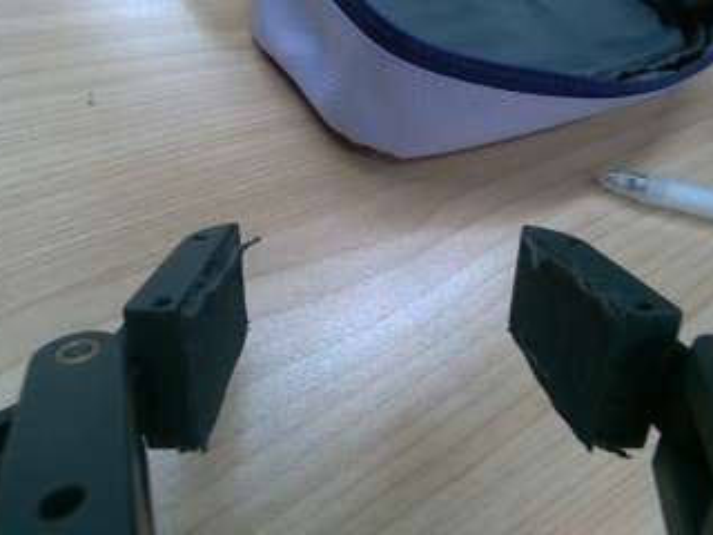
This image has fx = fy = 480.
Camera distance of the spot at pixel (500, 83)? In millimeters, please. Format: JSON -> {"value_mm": 140}
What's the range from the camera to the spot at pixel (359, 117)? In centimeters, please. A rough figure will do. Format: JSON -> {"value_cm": 15}
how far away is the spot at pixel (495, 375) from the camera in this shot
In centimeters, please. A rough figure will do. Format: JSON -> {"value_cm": 14}
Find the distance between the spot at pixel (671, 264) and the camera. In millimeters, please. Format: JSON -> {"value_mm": 174}
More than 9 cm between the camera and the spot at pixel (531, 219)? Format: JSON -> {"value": true}
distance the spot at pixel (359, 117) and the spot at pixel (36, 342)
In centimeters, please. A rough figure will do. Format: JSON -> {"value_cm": 11}
